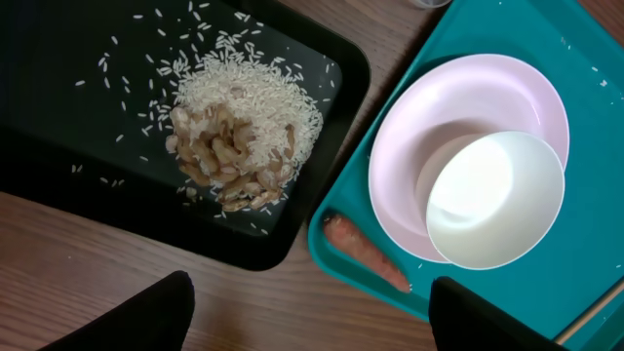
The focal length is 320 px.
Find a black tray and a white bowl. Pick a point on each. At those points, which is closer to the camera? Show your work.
Black tray: at (58, 146), depth ≈ 23.9 cm
White bowl: at (496, 199), depth ≈ 29.6 cm
Comparison: 23.9 < 29.6
Answer: black tray
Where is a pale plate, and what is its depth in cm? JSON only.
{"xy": [419, 128], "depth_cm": 27.0}
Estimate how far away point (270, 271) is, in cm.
29.9
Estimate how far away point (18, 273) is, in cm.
26.5
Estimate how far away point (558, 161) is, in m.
0.242
